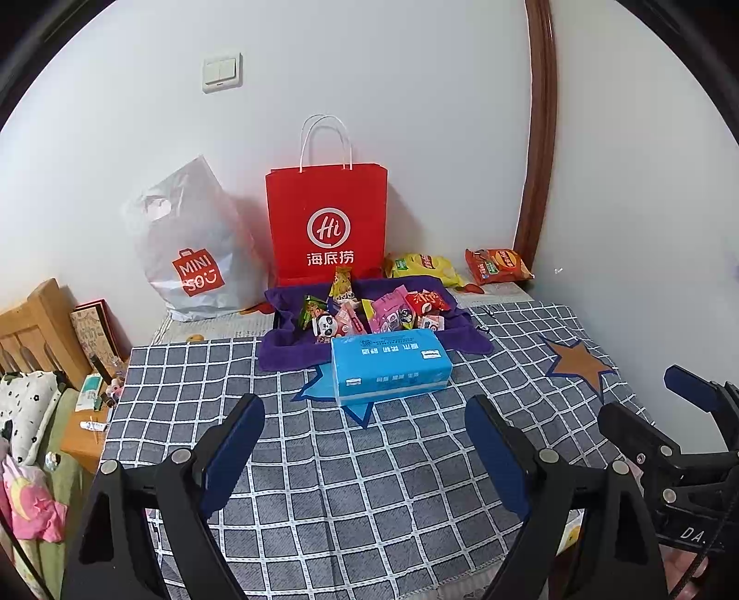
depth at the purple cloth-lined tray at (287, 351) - 41 cm.
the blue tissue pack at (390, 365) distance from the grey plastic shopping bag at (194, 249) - 40 cm.
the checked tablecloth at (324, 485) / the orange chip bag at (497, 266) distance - 67 cm.
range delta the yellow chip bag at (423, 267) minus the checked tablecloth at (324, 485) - 38 cm.
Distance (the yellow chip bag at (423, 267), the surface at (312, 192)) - 31 cm.
